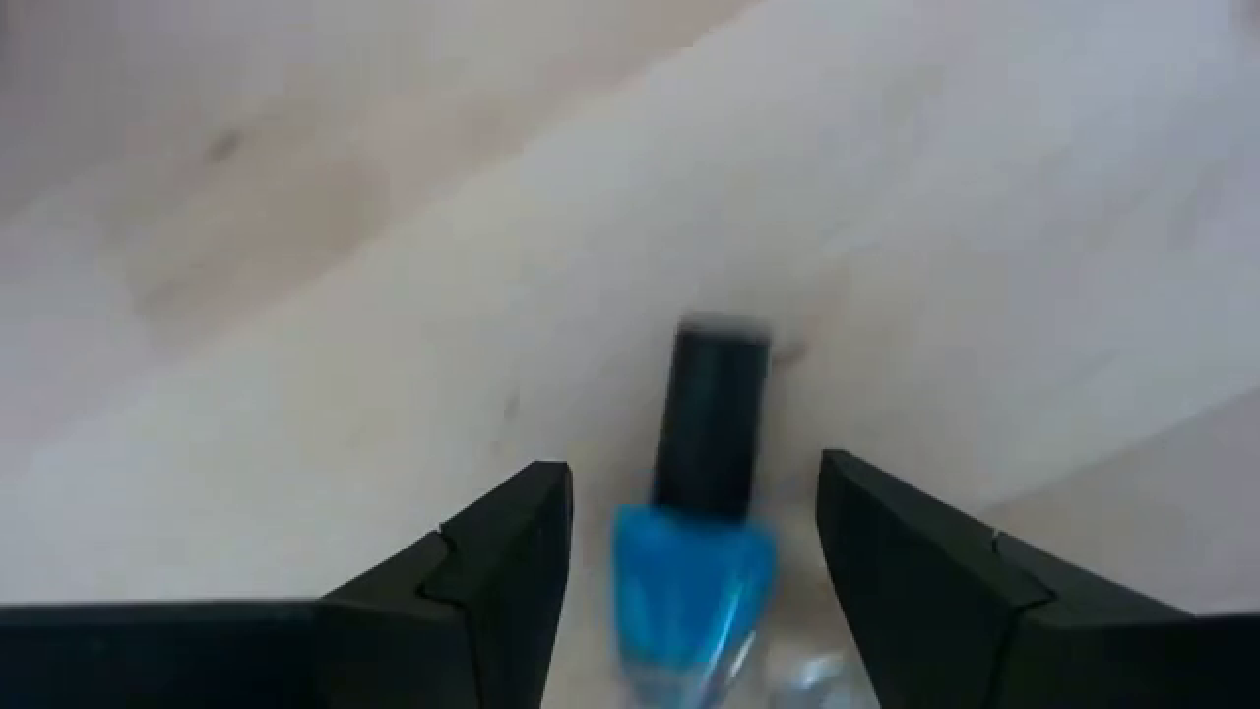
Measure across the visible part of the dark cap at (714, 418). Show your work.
Actual size ≈ 1.6 cm
Edges: (664, 411), (758, 425)
Size in pixels = √((758 − 664)² + (425 − 411)²) = 95 px
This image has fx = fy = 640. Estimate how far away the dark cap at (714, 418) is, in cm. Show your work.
Depth = focal length × actual size / size in pixels = 640 × 1.6 / 95 = 10.8 cm
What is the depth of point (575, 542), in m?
0.115
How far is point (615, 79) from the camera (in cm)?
11.2
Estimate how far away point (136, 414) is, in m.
0.129
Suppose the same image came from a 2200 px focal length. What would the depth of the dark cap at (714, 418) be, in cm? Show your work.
Depth = focal length × actual size / size in pixels = 2200 × 1.6 / 95 = 37.1 cm
